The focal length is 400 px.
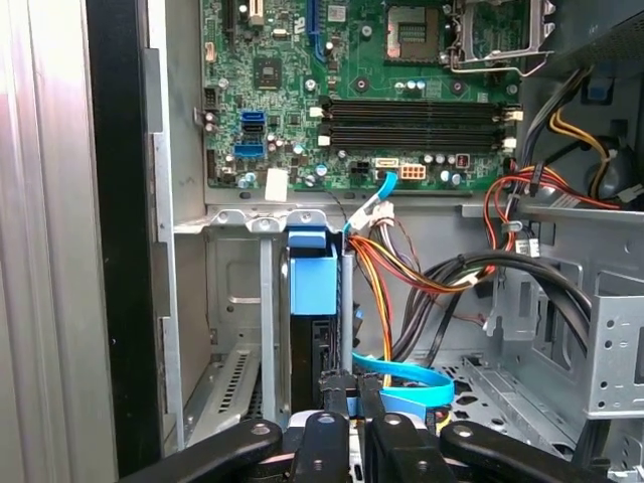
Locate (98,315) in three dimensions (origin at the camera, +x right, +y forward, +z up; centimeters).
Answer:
(-19.3, 34.0, -5.9)

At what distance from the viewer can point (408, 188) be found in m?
0.322

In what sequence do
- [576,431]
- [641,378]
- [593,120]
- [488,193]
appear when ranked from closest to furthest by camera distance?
1. [641,378]
2. [576,431]
3. [488,193]
4. [593,120]

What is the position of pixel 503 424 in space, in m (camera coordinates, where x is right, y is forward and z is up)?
(0.119, 0.257, -0.116)

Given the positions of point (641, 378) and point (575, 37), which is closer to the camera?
point (641, 378)

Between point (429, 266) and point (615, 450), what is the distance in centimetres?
17.4

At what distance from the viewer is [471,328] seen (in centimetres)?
35.4

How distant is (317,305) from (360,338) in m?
0.178

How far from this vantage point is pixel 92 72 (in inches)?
5.89

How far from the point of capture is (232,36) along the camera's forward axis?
0.947 ft

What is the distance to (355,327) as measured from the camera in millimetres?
325

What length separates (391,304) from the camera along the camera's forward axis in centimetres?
34.3

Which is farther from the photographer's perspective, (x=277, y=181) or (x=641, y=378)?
(x=277, y=181)

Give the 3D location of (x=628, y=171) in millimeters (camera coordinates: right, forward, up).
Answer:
(255, 327, 62)

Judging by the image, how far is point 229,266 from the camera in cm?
33.7

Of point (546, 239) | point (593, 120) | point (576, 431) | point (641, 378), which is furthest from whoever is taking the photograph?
point (593, 120)

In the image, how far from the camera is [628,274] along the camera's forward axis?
8.22 inches

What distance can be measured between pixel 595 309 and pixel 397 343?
0.126m

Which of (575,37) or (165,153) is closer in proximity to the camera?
(165,153)

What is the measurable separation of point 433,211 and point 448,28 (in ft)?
0.468

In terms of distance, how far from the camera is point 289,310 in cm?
18.8

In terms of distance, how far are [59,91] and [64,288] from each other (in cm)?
16.2

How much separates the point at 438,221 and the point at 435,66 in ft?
0.404
